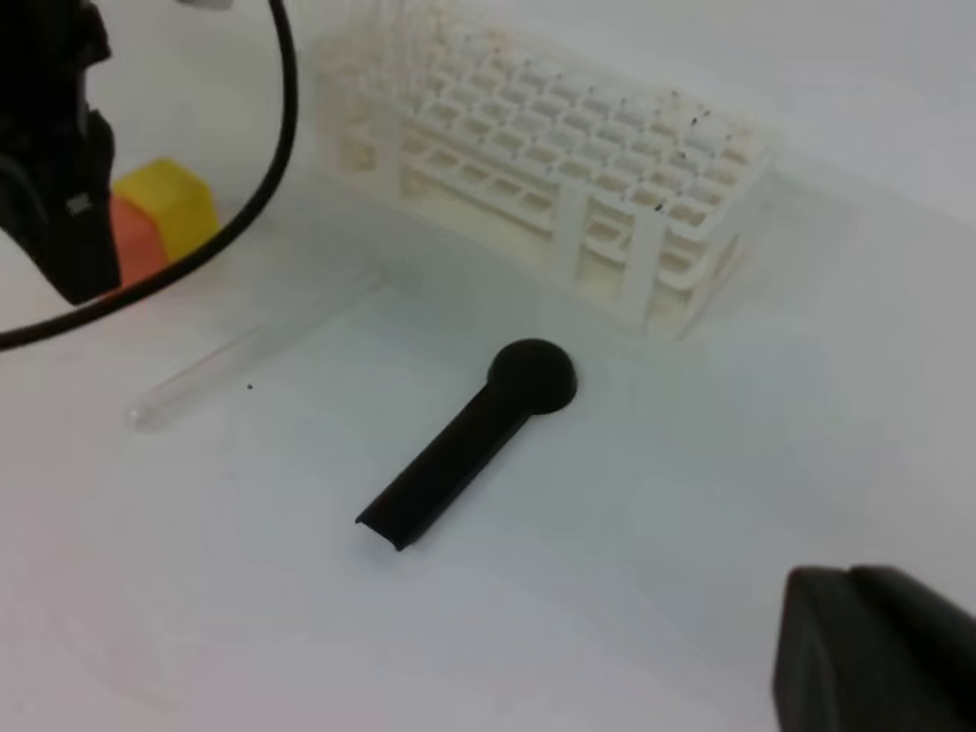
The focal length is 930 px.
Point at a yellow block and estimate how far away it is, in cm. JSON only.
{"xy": [160, 189], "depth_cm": 47.9}
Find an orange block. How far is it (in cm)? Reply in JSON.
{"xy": [141, 247], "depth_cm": 46.5}
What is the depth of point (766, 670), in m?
0.362
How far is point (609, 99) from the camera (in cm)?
47.9
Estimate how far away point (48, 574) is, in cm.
36.8
